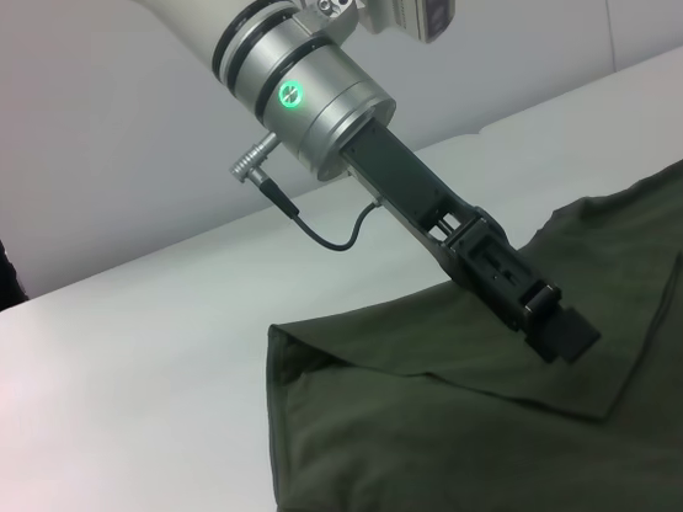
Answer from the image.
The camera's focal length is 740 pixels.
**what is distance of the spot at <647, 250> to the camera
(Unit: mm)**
537 mm

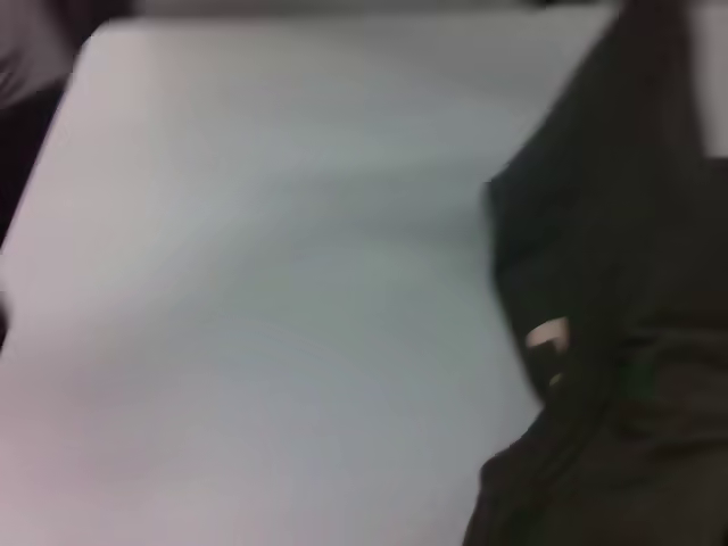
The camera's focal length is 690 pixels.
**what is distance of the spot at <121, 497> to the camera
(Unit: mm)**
362 mm

